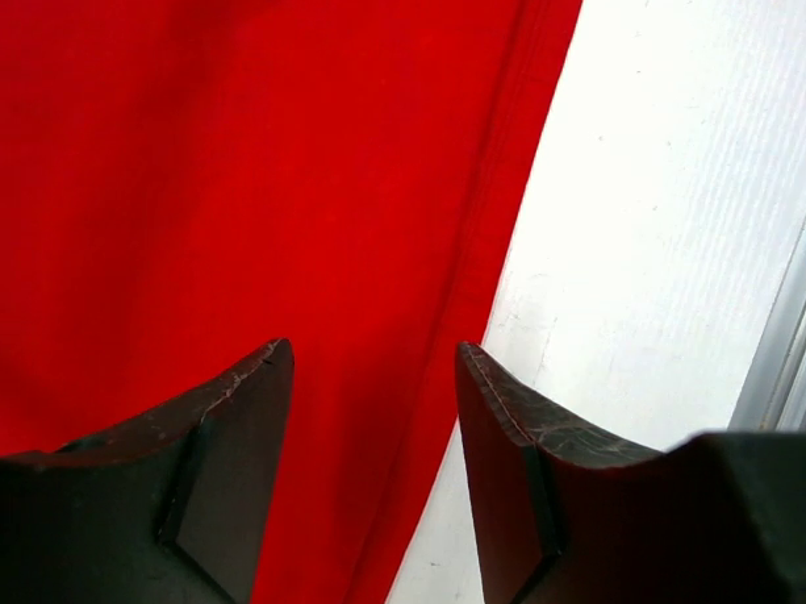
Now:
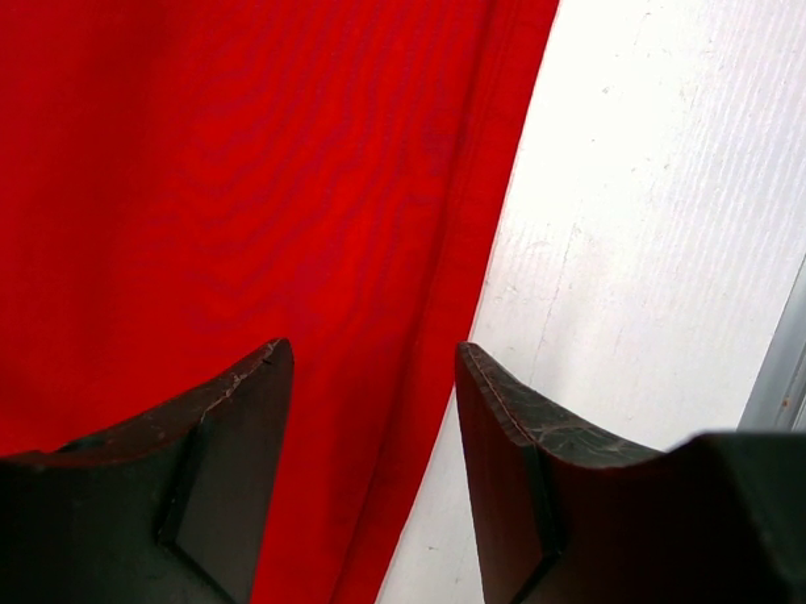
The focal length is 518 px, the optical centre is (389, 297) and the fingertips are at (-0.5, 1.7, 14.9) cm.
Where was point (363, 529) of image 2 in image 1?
[372, 541]
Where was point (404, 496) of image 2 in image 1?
[412, 511]
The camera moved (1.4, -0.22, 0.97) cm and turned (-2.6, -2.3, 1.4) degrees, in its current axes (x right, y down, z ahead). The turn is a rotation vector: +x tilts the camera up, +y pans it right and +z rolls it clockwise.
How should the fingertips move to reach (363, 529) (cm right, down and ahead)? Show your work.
Match in image 1: (372, 541)
Lens distortion: small
Without the rotation = (372, 541) rotated by (2.6, 2.3, -1.4) degrees = (398, 513)
Parallax in x = 398 - 363 = 35 px
Pixels from centre = 398 - 389 = 9 px
Depth = (focal length · move right - pixels from centre · move ahead) / parallax = (518 · 1.4 - 9 · 0.97) / 35 = (725.2 - 8.73) / 35 = 716.47 / 35 = 20.5 cm
Right of the camera = (x - centre x) · depth / focal length = (363 - 389) · 20.5 / 518 = -1.0 cm
Down from the camera = (y - centre y) · depth / focal length = (529 - 297) · 20.5 / 518 = 9.2 cm
Offset = (right, down, depth) - fingertips = (-1.0, 9.2, 20.5) - (-0.5, 1.7, 14.9) = (-0.5, 7.5, 5.6) cm
Between the fingers? no
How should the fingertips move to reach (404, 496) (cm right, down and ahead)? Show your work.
Match in image 1: (412, 511)
Lens distortion: small
Without the rotation = (412, 511) rotated by (2.6, 2.3, -1.4) degrees = (437, 484)
Parallax in x = 437 - 404 = 33 px
Pixels from centre = 437 - 389 = 48 px
Depth = (focal length · move right - pixels from centre · move ahead) / parallax = (518 · 1.4 - 48 · 0.97) / 33 = (725.2 - 46.56) / 33 = 678.64 / 33 = 20.6 cm
Right of the camera = (x - centre x) · depth / focal length = (404 - 389) · 20.6 / 518 = 0.6 cm
Down from the camera = (y - centre y) · depth / focal length = (496 - 297) · 20.6 / 518 = 7.9 cm
Offset = (right, down, depth) - fingertips = (0.6, 7.9, 20.6) - (-0.5, 1.7, 14.9) = (1.1, 6.2, 5.7) cm
Between the fingers? no
